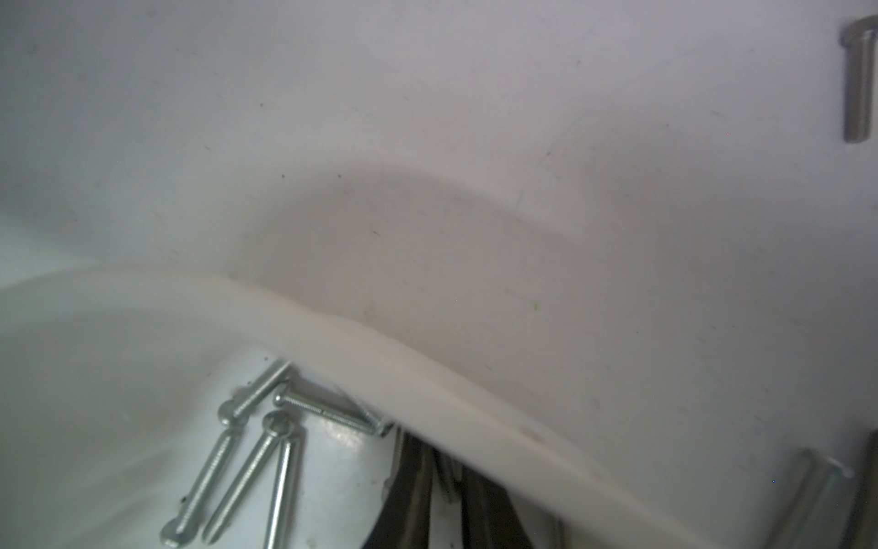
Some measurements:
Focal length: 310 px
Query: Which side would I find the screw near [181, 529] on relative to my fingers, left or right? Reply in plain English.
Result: Horizontally, the screw near [181, 529] is offset from the gripper to the left.
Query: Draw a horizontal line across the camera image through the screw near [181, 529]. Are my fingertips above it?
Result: Yes.
